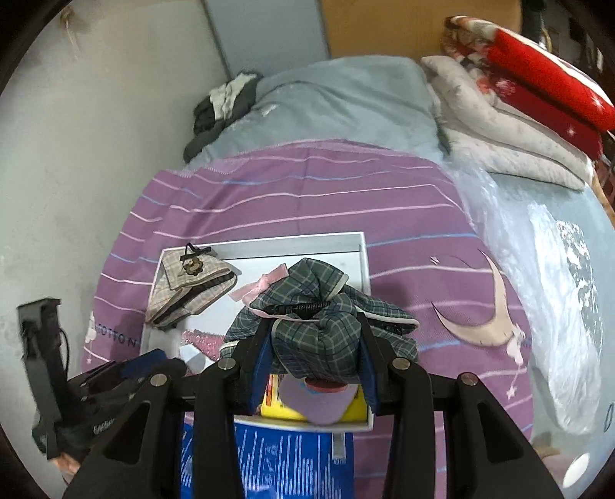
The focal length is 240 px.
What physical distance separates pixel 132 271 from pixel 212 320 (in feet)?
0.539

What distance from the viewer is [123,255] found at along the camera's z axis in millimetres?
303

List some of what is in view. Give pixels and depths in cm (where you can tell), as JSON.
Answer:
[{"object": "wall", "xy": [77, 173]}, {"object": "box", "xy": [361, 246], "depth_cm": 24.0}, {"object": "dark green plaid pouch", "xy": [319, 326], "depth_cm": 9.5}, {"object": "grey quilt", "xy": [338, 100], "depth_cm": 48.4}]

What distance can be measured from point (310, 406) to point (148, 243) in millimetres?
311

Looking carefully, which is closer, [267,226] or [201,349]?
[201,349]

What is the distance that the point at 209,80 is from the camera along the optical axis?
25.43 inches

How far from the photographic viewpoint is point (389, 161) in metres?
0.336

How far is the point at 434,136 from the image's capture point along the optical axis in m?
0.452

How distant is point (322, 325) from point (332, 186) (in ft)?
0.815

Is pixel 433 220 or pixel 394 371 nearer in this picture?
pixel 394 371

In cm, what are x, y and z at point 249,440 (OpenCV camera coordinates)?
(-5.8, 16.9, 16.5)

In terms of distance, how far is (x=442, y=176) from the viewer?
312 mm

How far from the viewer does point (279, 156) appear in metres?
0.346

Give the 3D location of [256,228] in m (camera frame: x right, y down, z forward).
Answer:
(-0.069, -0.036, 0.289)

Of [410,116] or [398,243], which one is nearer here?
[398,243]

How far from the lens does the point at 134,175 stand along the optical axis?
0.455 m

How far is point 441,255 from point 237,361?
227 mm

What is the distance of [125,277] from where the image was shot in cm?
27.7
